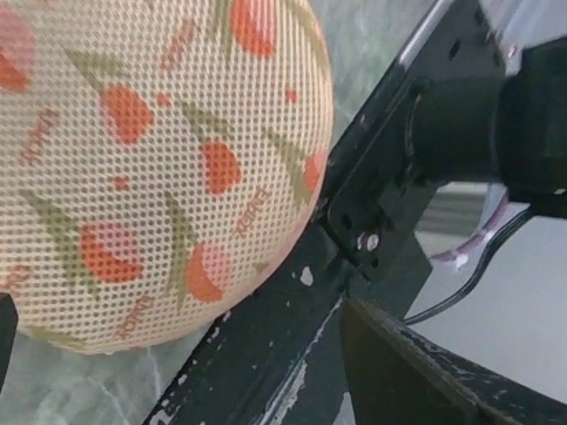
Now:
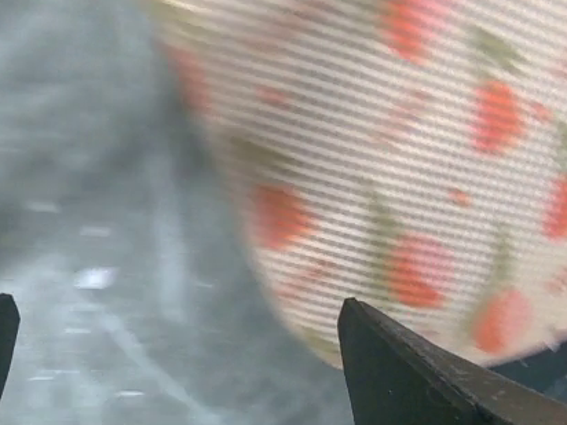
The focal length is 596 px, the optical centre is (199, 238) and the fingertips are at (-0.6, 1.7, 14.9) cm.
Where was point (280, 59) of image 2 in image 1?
out of view
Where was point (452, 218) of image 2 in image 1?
[120, 201]
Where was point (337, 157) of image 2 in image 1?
out of view
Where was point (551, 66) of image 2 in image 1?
[150, 63]
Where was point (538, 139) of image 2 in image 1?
[169, 120]
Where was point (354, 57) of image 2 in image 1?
out of view
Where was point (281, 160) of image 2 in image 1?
out of view
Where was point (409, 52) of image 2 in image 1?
[15, 84]
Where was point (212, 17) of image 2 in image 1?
out of view
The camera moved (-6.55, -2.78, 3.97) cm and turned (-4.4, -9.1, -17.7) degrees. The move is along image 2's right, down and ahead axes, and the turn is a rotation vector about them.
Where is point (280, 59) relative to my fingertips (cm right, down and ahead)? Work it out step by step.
In image 1: out of view, so can't triangulate
Depth by eye ≈ 15.1 cm
Right of the camera = (x − centre x) × depth / focal length = (280 − 199) × 15.1 / 596 = 2.1 cm
Down from the camera = (y − centre y) × depth / focal length = (59 − 238) × 15.1 / 596 = -4.5 cm
From the fingertips = (right, down, depth) − fingertips = (2.1, -4.5, 15.1) − (-0.6, 1.7, 14.9) = (2.7, -6.2, 0.2) cm
If I closed now, would that point be between the fingertips? no
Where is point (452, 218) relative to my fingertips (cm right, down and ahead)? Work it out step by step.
In image 1: (120, 201)
Lens distortion: small
With the camera's turn undone = (120, 201) rotated by (4.4, 9.1, 17.7) degrees = (235, 148)
Disparity in x = 235 − 452 = -217 px
Pixels from centre = 235 − 199 = 36 px
Depth = (focal length × move right − pixels from centre × move ahead) / disparity = (596 × (-6.55) − 36 × 3.97) / (-217) = (-3903.8 − 142.92) / (-217) = -4046.72 / (-217) = 18.6 cm
Right of the camera = (x − centre x) × depth / focal length = (452 − 199) × 18.6 / 596 = 7.9 cm
Down from the camera = (y − centre y) × depth / focal length = (218 − 238) × 18.6 / 596 = -0.6 cm
From the fingertips = (right, down, depth) − fingertips = (7.9, -0.6, 18.6) − (-0.6, 1.7, 14.9) = (8.5, -2.3, 3.7) cm
If I closed now, would that point be between the fingertips? no
